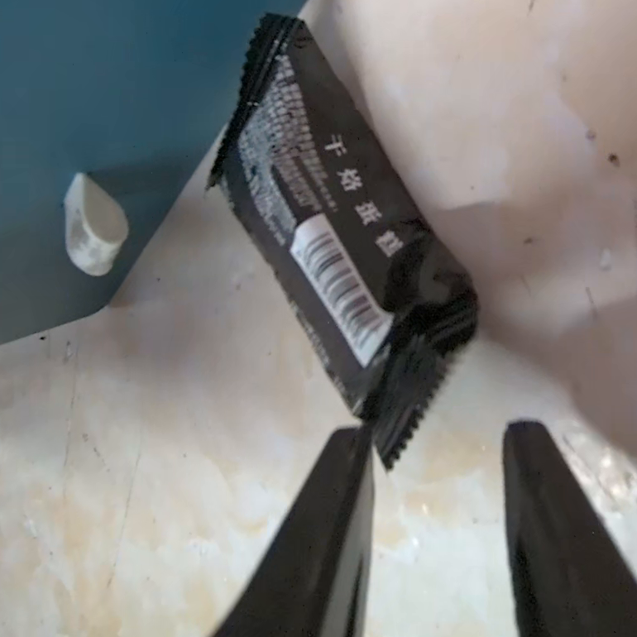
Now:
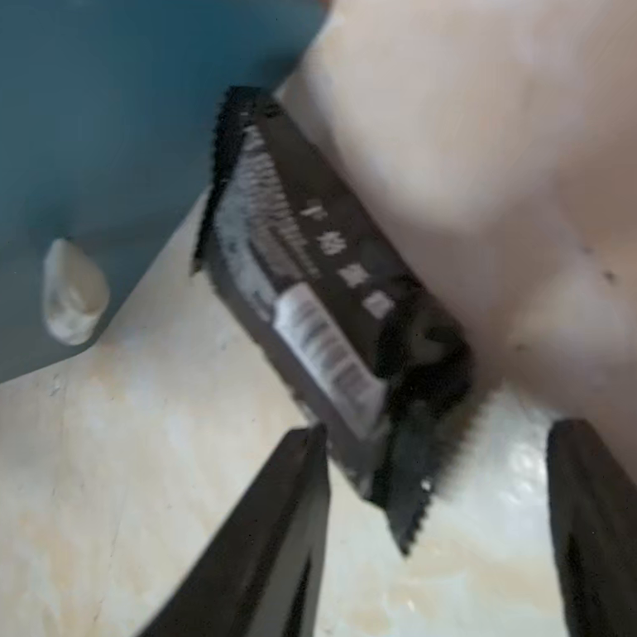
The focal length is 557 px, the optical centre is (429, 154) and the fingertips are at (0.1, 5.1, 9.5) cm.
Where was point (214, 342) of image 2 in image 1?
[230, 282]
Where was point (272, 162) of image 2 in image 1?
[300, 94]
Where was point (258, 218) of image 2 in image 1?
[283, 147]
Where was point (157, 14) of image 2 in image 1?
out of view
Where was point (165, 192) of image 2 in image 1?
[183, 133]
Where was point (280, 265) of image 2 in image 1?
[301, 195]
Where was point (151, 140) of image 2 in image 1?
[173, 71]
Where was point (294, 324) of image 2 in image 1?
[310, 252]
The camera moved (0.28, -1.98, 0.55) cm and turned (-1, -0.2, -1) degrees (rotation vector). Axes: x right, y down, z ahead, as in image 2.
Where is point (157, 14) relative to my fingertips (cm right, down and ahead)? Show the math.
Match in image 1: out of view, so can't triangulate
Estimated depth ≈ 10.2 cm
Right of the camera ≈ -5.0 cm
Down from the camera ≈ -2.4 cm
Offset = (right, down, depth) − fingertips = (-5.0, -2.4, 10.2) − (0.1, 5.1, 9.5) = (-5.1, -7.5, 0.7) cm
Between the fingers? no
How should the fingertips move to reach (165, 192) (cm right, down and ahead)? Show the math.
Match in image 1: (183, 133)
Lens distortion: small
With the camera's turn undone = (183, 133) rotated by (1, 0.2, 1) degrees = (186, 119)
Shift in y = 119 − 192 = -73 px
Pixels from centre = 119 − 154 = -35 px
Depth = (focal length × move down − pixels from centre × move ahead) ÷ shift = (557 × (-1.98) − (-35) × 0.55) ÷ (-73) = (-1102.86 − (-19.25)) ÷ (-73) = -1083.61 ÷ (-73) = 14.8 cm
Right of the camera = (x − centre x) × depth ÷ focal length = (165 − 429) × 14.8 ÷ 557 = -7.0 cm
Down from the camera = (y − centre y) × depth ÷ focal length = (192 − 154) × 14.8 ÷ 557 = 1.0 cm
Offset = (right, down, depth) − fingertips = (-7.0, 1.0, 14.8) − (0.1, 5.1, 9.5) = (-7.1, -4.1, 5.3) cm
Between the fingers? no
